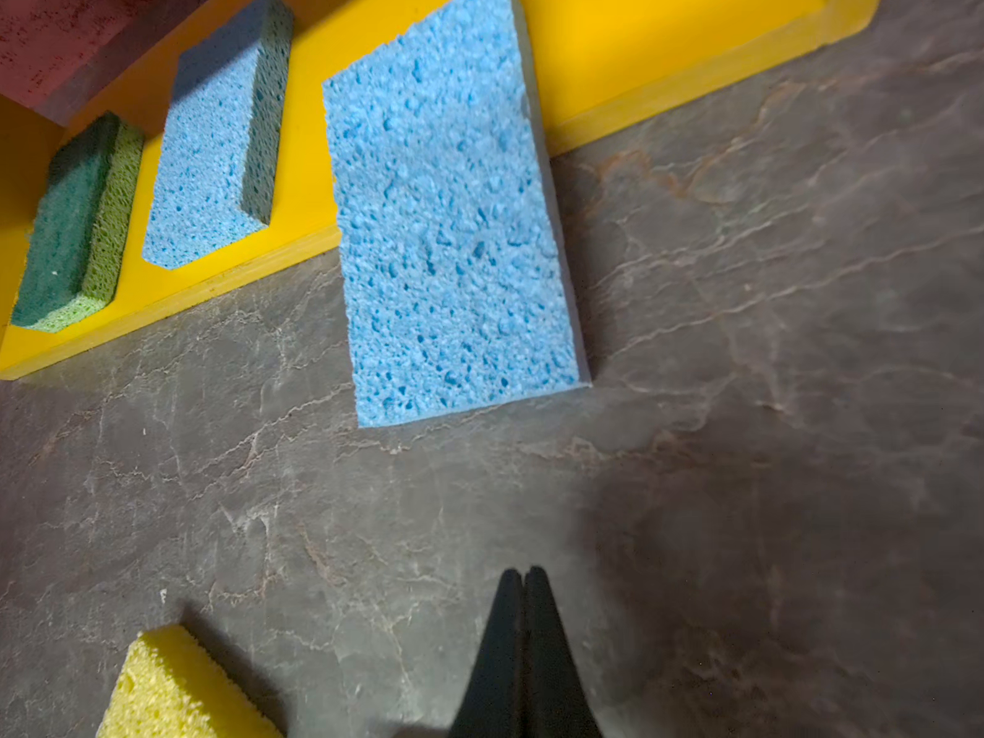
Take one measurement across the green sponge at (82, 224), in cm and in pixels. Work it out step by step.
True size ~ 12.5 cm
Opposite edges: (57, 331), (109, 113)
Apparent size = sqrt((109 - 57)**2 + (331 - 113)**2) = 224 px
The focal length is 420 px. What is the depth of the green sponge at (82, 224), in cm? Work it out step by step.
Depth = focal length * true size / apparent size = 420 * 12.5 / 224 = 23.4 cm
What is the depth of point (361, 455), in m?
0.15
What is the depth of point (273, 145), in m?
0.19
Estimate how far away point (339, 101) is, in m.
0.15
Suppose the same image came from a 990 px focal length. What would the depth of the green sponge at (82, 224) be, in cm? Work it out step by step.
Depth = focal length * true size / apparent size = 990 * 12.5 / 224 = 55.2 cm
